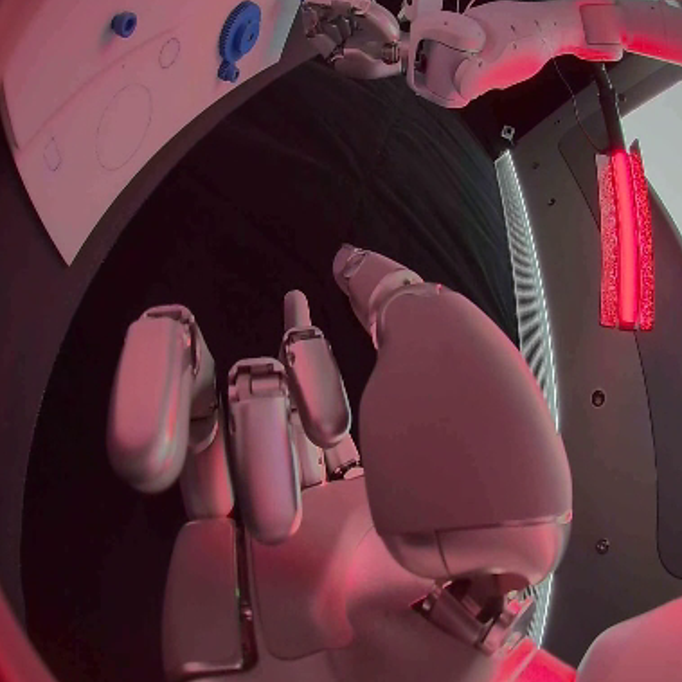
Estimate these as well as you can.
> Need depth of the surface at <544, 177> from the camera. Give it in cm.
163.4
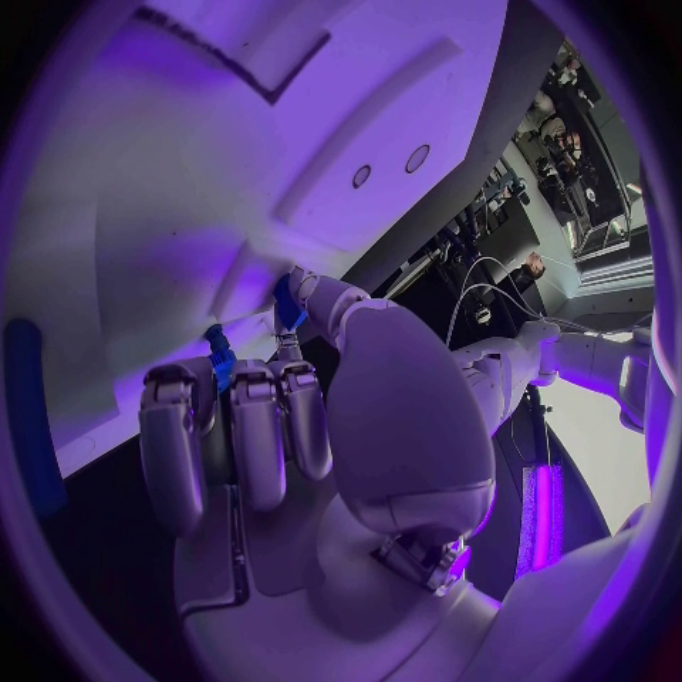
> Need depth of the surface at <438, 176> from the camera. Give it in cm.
14.4
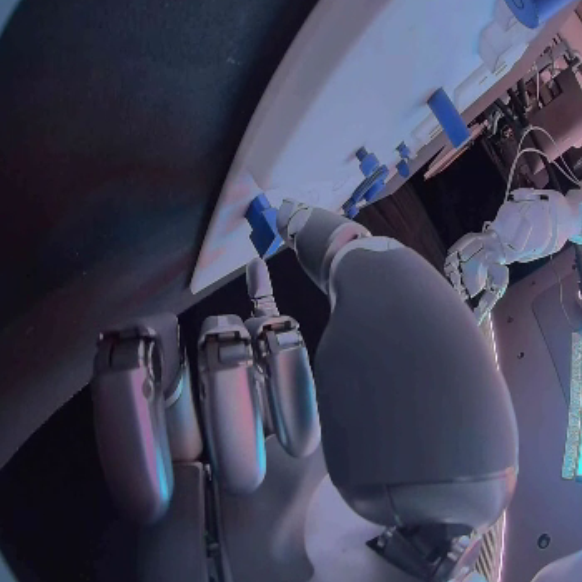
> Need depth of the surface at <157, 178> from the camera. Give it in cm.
7.7
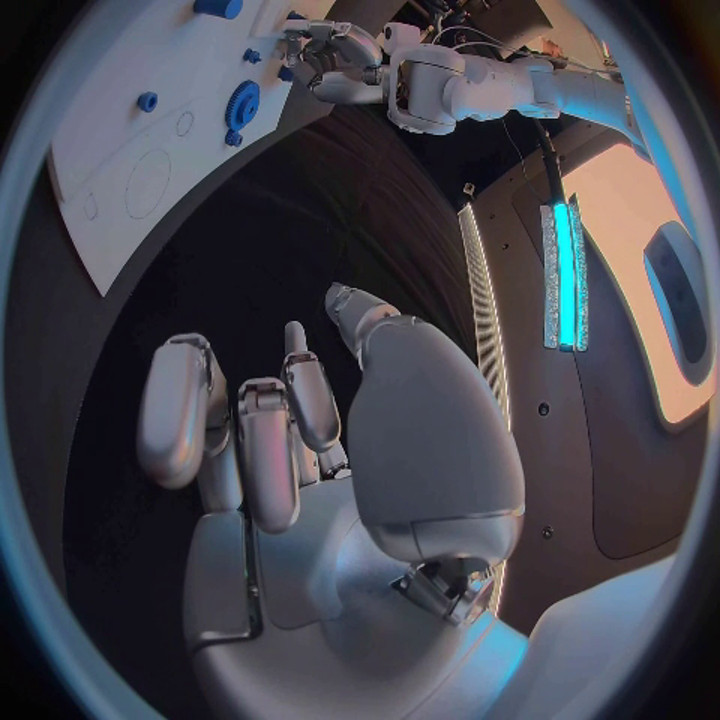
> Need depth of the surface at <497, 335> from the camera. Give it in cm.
152.6
